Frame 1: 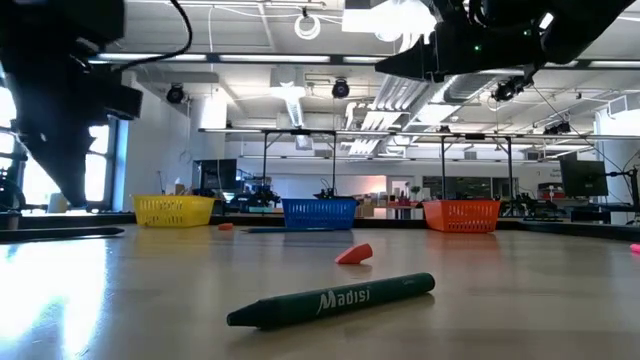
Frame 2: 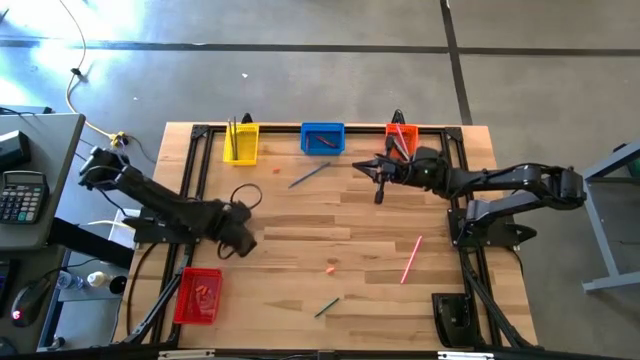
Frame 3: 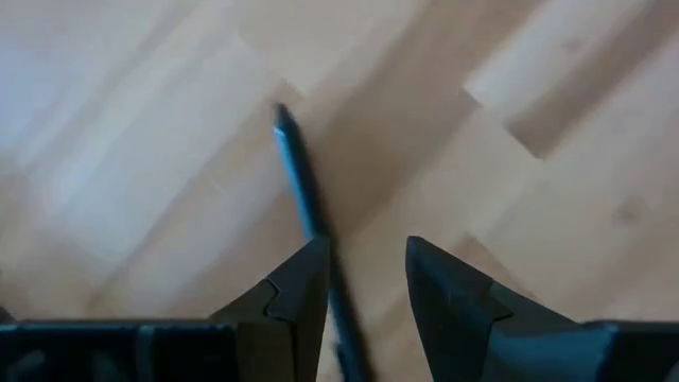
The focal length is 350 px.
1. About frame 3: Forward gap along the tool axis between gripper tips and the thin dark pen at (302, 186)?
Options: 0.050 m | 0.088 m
0.050 m
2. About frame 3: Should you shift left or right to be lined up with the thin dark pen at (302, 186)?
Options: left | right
left
